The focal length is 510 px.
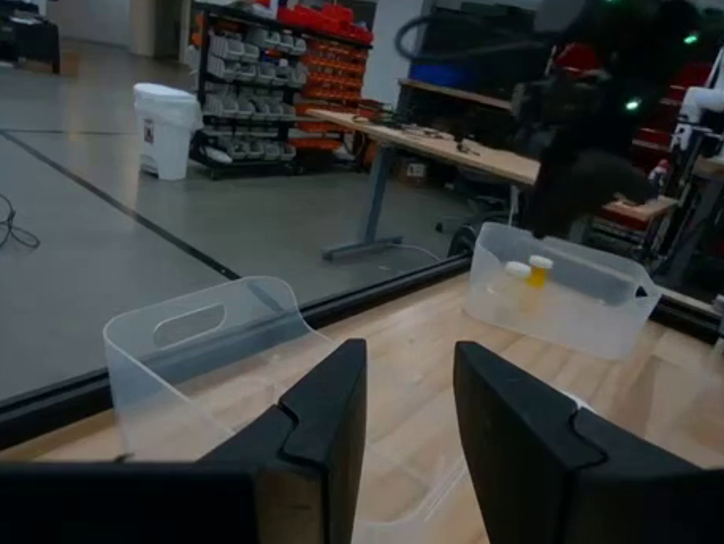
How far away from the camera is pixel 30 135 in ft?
12.105

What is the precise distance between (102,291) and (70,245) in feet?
1.630

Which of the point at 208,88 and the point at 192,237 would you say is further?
the point at 208,88

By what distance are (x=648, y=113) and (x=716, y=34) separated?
71 millimetres

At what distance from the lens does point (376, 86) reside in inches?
186.25

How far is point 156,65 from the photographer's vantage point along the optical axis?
5006mm

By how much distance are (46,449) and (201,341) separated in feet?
0.341

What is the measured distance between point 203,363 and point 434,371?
0.669 feet

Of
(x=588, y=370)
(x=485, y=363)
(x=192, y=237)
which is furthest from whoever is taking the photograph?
(x=192, y=237)

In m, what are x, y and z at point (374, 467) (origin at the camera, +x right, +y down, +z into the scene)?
(0.008, 0.127, 0.332)

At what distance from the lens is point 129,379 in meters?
0.266

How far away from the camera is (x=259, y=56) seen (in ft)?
12.059

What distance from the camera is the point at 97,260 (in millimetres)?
2320

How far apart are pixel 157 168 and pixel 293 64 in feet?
4.233

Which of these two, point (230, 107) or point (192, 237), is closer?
point (192, 237)

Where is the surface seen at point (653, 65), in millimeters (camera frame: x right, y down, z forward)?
(233, -165, 406)

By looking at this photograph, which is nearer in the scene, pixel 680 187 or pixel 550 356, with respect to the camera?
pixel 550 356

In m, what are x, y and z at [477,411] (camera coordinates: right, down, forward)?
(0.020, 0.024, 0.087)

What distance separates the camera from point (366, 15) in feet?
15.060

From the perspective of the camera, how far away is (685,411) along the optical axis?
1.541 ft

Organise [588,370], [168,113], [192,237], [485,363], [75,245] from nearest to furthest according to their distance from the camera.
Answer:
1. [485,363]
2. [588,370]
3. [75,245]
4. [192,237]
5. [168,113]

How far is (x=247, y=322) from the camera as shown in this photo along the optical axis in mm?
357

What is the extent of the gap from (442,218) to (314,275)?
160.8cm
